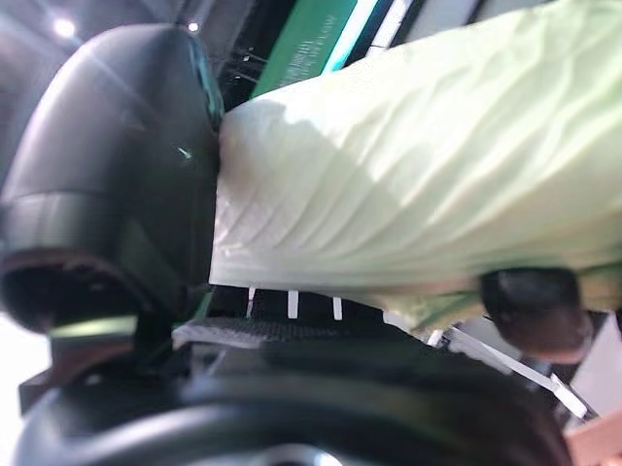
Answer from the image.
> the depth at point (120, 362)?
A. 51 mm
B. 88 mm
A
